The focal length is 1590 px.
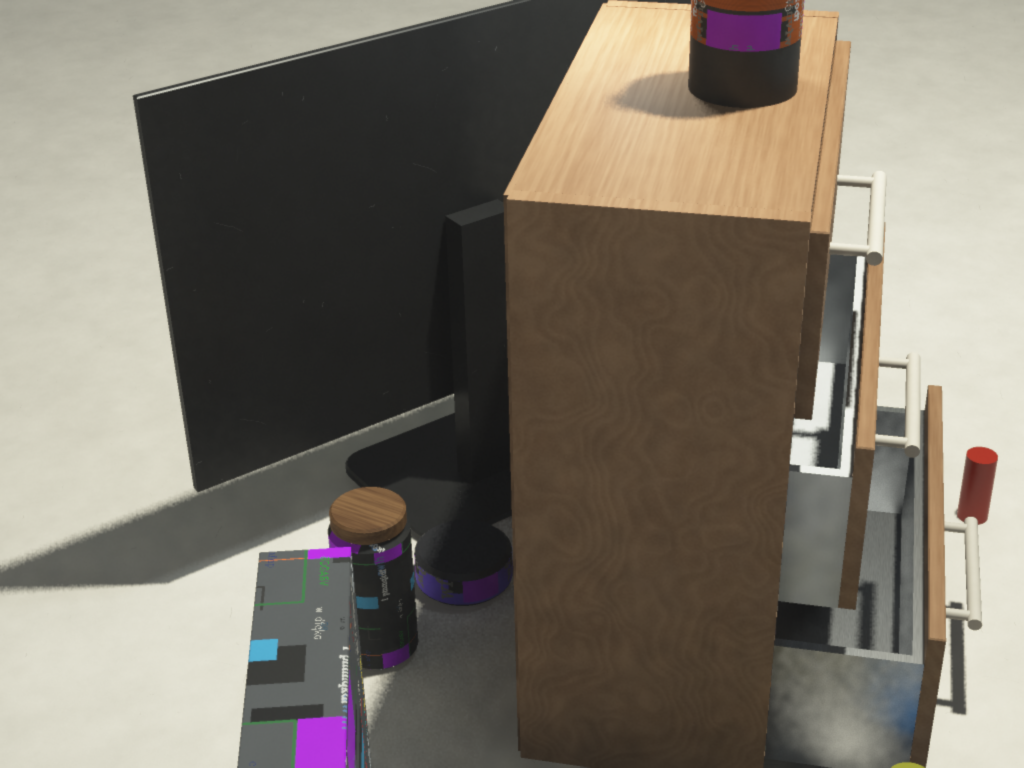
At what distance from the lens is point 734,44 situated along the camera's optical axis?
1.06 meters

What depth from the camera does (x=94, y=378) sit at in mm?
1700

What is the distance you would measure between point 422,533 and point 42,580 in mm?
338

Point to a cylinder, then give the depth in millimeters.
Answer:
[977, 484], 1426 millimeters

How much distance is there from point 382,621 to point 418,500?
230 millimetres

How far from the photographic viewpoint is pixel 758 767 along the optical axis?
3.828 ft

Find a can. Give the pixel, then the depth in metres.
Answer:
(463, 562), 1.363 metres

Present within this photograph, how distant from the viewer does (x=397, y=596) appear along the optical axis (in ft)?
4.14

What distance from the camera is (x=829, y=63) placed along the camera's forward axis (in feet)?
3.78

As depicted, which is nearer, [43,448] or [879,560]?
[879,560]

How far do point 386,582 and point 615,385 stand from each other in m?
0.32

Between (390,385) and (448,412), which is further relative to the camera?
(448,412)

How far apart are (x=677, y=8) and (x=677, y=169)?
12.06 inches

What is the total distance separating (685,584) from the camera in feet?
3.58

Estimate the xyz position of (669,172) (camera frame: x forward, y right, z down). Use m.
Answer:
(0.997, 0.099, -0.132)

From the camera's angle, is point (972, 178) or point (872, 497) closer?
point (872, 497)

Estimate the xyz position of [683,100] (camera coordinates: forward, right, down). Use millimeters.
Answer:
(1097, 118, -195)

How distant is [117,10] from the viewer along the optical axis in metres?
2.73

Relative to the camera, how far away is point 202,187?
4.031ft
